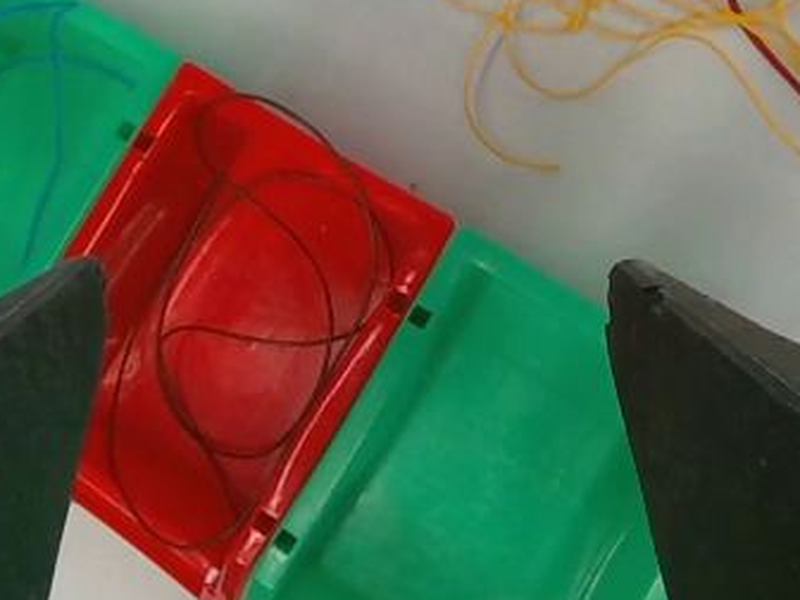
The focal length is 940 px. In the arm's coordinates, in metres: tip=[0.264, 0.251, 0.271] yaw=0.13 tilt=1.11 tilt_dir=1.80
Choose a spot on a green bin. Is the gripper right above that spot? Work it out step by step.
Green bin: at (458, 579)
Where the gripper would land: (480, 335)
Gap right in the picture ~ -0.013 m
Gap up in the picture ~ -0.097 m
Picture right, in the arm's axes = (cos(yaw), sin(yaw)) = (cos(0.13), sin(0.13)) = (0.992, 0.130)
Picture up, in the arm's axes = (-sin(yaw), cos(yaw)) = (-0.130, 0.992)
Move = gap right * picture right + gap up * picture up = -0.013 * (0.992, 0.130) + (-0.097) * (-0.130, 0.992) = (0.000, -0.098) m
New position = tip + move = (0.264, 0.251) + (0.000, -0.098) = (0.264, 0.153) m
Length of the move = sqrt(0.000**2 + (-0.098)**2) = 0.098 m
Lined up (within 0.02 m)? 0.098 >= 0.02, so no
